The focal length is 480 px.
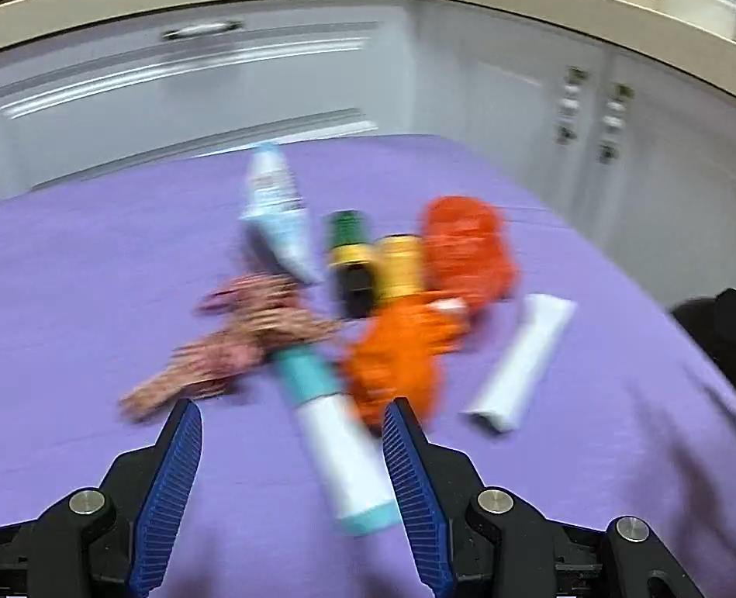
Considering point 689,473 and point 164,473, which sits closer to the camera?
point 164,473

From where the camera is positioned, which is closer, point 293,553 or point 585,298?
point 293,553

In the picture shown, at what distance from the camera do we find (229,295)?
243 millimetres

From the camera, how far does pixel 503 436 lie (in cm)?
19.7

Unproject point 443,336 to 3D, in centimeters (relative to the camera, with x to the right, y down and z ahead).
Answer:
(3.1, 1.5, 19.3)

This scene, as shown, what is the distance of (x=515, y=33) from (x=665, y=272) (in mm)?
419

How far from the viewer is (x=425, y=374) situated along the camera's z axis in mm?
179

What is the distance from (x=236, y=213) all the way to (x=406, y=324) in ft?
0.60

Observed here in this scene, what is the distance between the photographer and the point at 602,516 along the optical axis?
0.17 m

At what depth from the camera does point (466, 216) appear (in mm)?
227

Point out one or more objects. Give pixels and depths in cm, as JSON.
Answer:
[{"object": "orange crumpled bag", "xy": [397, 358], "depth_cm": 17.8}, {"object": "green-capped yellow bottle", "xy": [350, 265], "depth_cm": 24.9}, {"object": "patterned wrapper", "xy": [230, 343], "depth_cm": 19.5}, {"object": "white tube", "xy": [521, 366], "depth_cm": 20.9}, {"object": "blue-white tube", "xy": [277, 215], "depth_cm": 27.2}, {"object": "red bag", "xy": [467, 250], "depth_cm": 21.6}]

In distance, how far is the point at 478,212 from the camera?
0.754 ft

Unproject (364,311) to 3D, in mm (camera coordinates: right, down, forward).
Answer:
(-2, 6, 244)

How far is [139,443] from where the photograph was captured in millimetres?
178

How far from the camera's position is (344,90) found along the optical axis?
805 millimetres

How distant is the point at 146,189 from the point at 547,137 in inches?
23.32

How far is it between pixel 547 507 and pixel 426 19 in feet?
2.79

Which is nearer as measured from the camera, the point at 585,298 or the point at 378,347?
the point at 378,347
